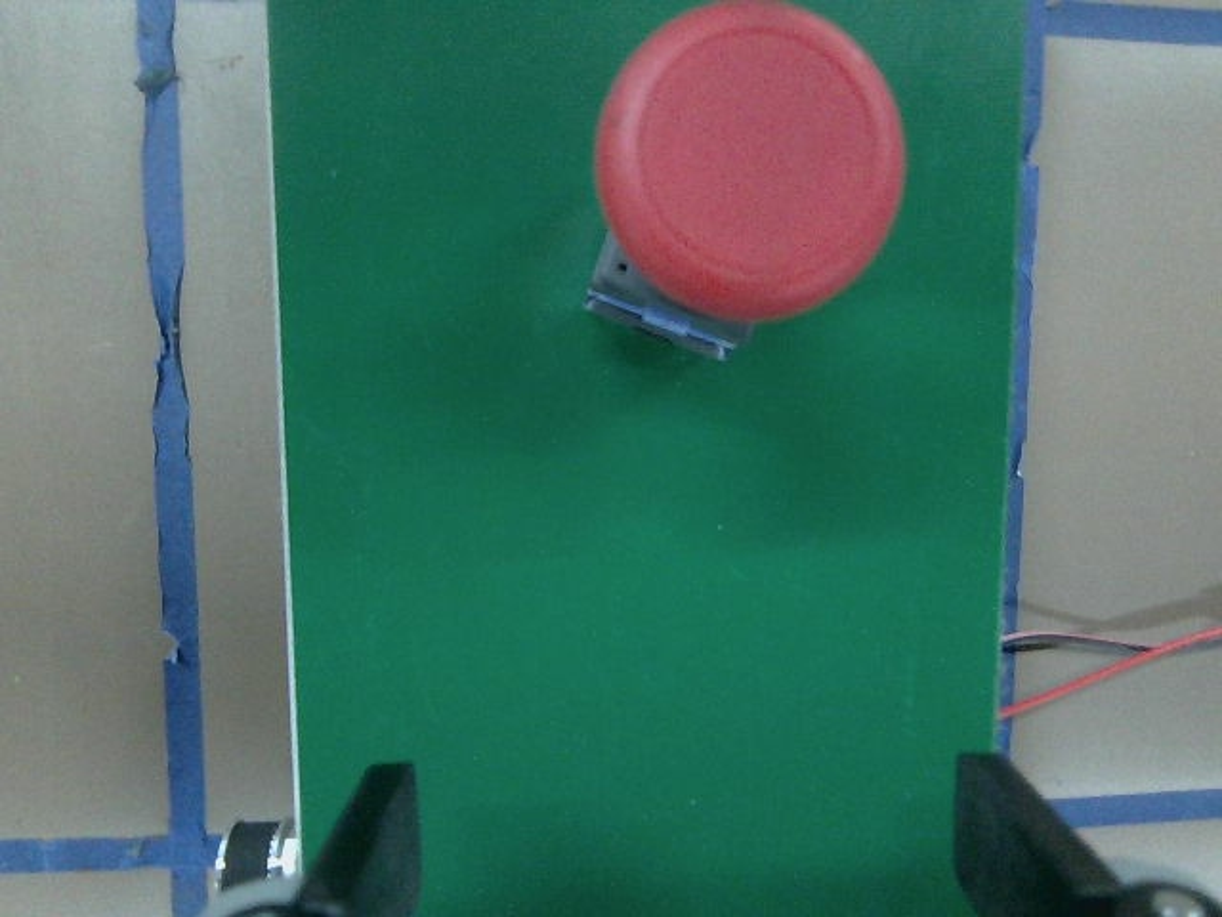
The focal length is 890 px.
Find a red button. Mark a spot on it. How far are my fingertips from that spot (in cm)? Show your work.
Where the fingertips would meet: pixel (680, 778), depth ≈ 16.0 cm
Red button: pixel (749, 161), depth ≈ 12.6 cm
Ahead = object depth - fingertip depth = 12.6 - 16.0 = -3.4 cm
Right of the fingertips ≈ 0.7 cm
Down from the fingertips ≈ -10.0 cm
Distance = √(ahead² + right² + down²) = √((-3.4)² + 0.7² + (-10.0)²) = 10.6 cm
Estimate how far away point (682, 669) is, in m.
0.186
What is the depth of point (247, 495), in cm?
24.6
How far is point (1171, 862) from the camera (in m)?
0.280
